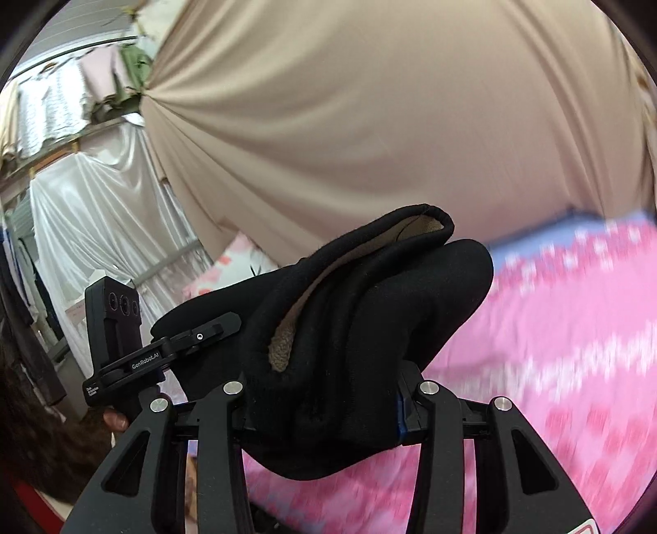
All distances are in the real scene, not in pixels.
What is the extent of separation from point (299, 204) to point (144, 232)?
0.679 meters

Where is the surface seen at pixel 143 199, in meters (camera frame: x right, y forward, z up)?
(-0.784, 0.817, 0.325)

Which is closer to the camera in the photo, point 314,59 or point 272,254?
point 314,59

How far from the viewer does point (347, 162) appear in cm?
52.3

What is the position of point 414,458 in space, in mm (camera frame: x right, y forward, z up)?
(106, 242, -227)

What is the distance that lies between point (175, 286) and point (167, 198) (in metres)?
0.392

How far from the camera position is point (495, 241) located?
533mm

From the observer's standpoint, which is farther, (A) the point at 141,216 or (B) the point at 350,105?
(A) the point at 141,216

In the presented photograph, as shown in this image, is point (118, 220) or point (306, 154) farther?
point (118, 220)

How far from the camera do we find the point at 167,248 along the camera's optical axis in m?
0.881

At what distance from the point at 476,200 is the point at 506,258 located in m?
0.159

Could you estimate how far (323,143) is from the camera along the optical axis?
1.684 ft

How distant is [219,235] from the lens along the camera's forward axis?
1003 mm

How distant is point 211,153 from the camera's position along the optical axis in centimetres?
70.1

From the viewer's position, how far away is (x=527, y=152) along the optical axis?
33.5cm

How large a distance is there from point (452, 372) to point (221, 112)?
0.814m

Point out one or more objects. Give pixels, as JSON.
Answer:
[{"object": "sheet", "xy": [554, 349]}]

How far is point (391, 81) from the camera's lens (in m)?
0.362
